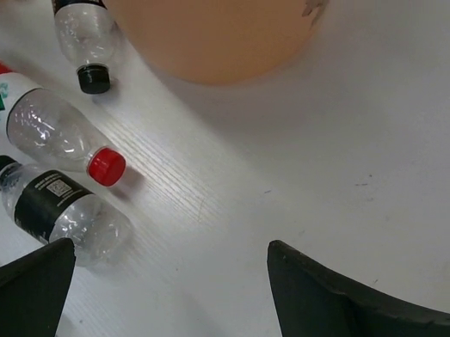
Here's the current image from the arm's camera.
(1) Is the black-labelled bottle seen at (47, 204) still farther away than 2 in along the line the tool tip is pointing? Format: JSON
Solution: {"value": true}
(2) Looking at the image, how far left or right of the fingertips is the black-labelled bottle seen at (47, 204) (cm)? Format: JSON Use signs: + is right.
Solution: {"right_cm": -10.6}
